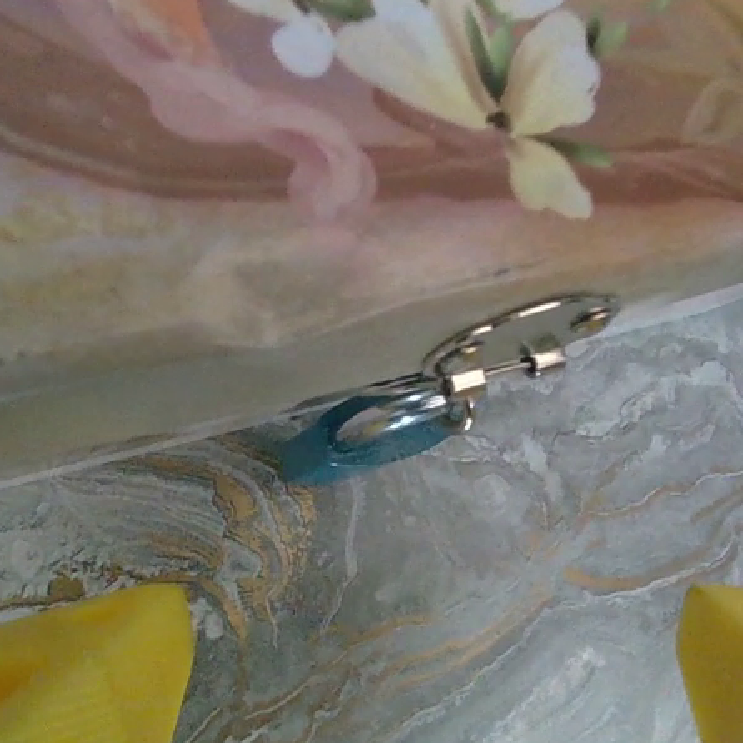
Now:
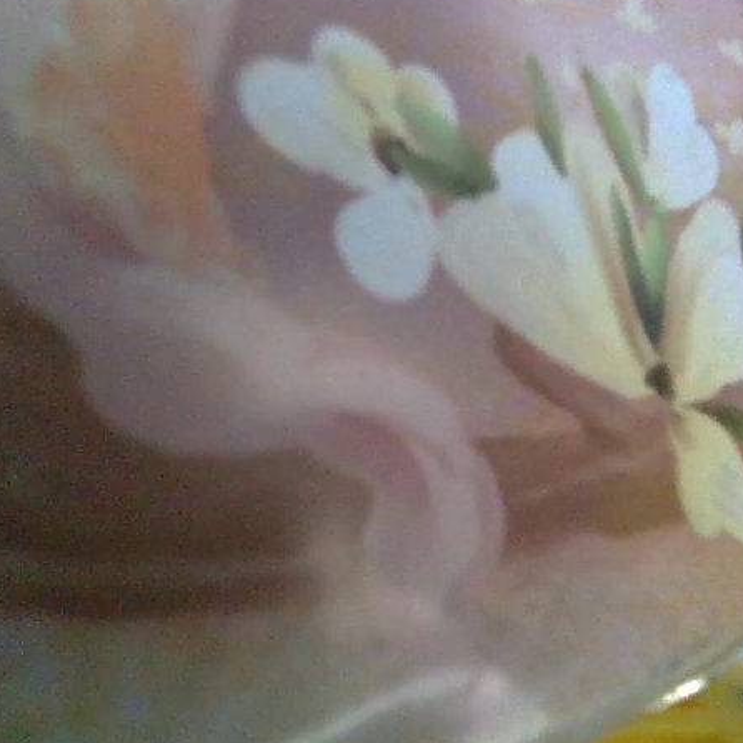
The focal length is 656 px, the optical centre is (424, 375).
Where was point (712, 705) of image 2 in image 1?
on the gripper
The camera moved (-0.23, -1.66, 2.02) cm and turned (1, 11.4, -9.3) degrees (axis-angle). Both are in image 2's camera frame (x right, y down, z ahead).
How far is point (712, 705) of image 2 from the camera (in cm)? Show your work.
In image 1: it moves with the camera, so can't triangulate
Estimated depth: about 6.0 cm
